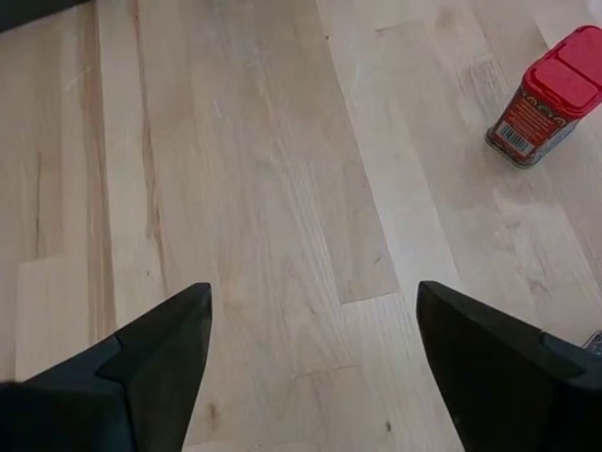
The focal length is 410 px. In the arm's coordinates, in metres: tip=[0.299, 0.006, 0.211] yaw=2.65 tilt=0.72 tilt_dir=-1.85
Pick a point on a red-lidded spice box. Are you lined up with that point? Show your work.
Red-lidded spice box: at (581, 70)
Where the gripper would land if lowered straight down: (338, 343)
Gap right in the image ≈ 0.168 m
Gap up in the image ≈ 0.166 m
Image right, in the arm's axes = (cos(yaw), sin(yaw)) = (cos(2.65), sin(2.65)) = (-0.882, 0.472)
Image up, in the arm's axes = (-sin(yaw), cos(yaw)) = (-0.472, -0.882)
Move = gap right × image right + gap up × image up = 0.168 × (-0.882, 0.472) + 0.166 × (-0.472, -0.882) = (-0.227, -0.067) m
New position = tip + move = (0.299, 0.006) + (-0.227, -0.067) = (0.072, -0.061) m
Length of the move = √((-0.227)² + (-0.067)²) = 0.237 m
Lined up (within 0.02 m)? 0.237 ≥ 0.02, so no
